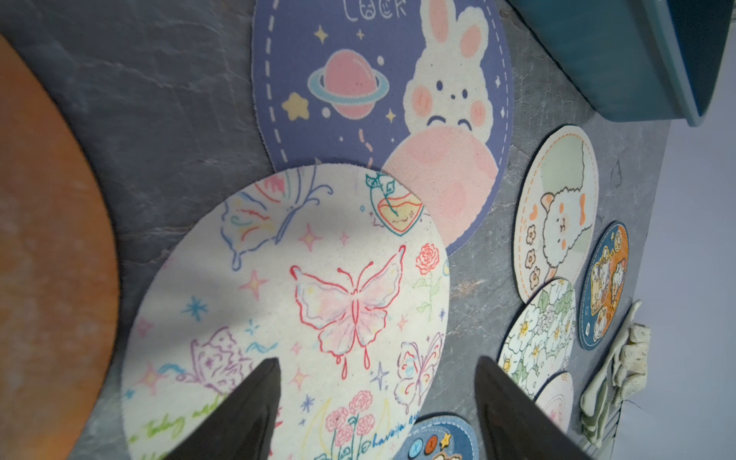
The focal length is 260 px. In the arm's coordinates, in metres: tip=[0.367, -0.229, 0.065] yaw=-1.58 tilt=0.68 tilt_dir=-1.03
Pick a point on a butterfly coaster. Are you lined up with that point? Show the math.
Butterfly coaster: at (298, 298)
Where the gripper would land, going straight down: (319, 321)
Offset right in the image ≈ -0.010 m
Offset up in the image ≈ 0.015 m
Image right, in the arm's axes = (cos(yaw), sin(yaw)) = (cos(-1.58), sin(-1.58)) = (-0.009, -1.000)
Image up, in the arm's axes = (-sin(yaw), cos(yaw)) = (1.000, -0.009)
Move = offset right × image right + offset up × image up = -0.010 × (-0.009, -1.000) + 0.015 × (1.000, -0.009) = (0.015, 0.010) m
Target = tip + move = (0.367, -0.229) + (0.015, 0.010) = (0.382, -0.219) m
Length of the move = √(0.015² + 0.010²) = 0.018 m
Lined up (within 0.02 m)? 0.018 < 0.02, so yes
